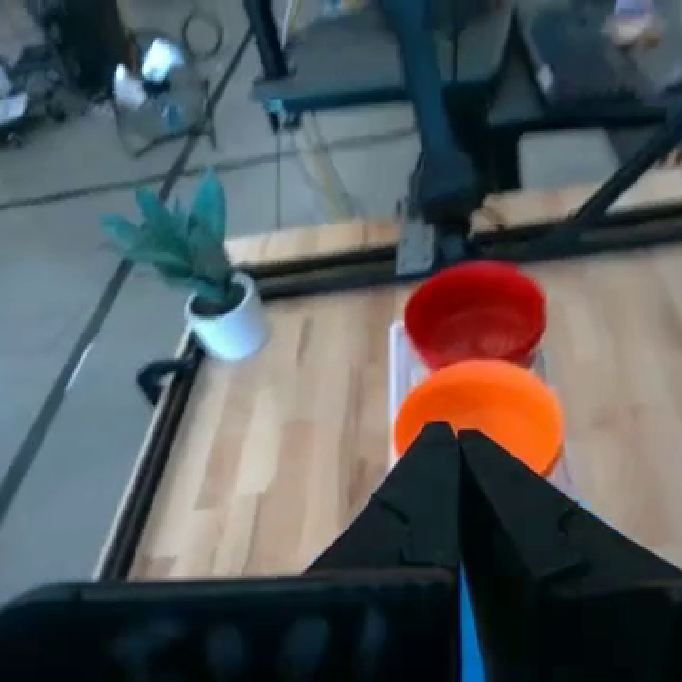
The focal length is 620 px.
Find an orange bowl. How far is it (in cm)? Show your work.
Location: (487, 396)
Edge pixels: (405, 400), (561, 423)
Size in pixels = √((561 − 405)² + (423 − 400)²) = 158 px
Physical size ≈ 11.4 cm
Distance from the camera = focal length × physical size / size in pixels = 620 × 11.4 / 158 = 44.7 cm
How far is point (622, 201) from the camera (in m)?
0.893
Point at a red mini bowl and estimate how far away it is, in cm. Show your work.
Location: (474, 309)
Edge pixels: (404, 316), (544, 313)
Size in pixels = √((544 − 404)² + (316 − 313)²) = 140 px
Physical size ≈ 12.3 cm
Distance from the camera = focal length × physical size / size in pixels = 620 × 12.3 / 140 = 54.5 cm
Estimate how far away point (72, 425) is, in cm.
202.6
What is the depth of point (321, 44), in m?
1.154
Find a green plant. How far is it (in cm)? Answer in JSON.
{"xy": [177, 239], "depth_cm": 73.7}
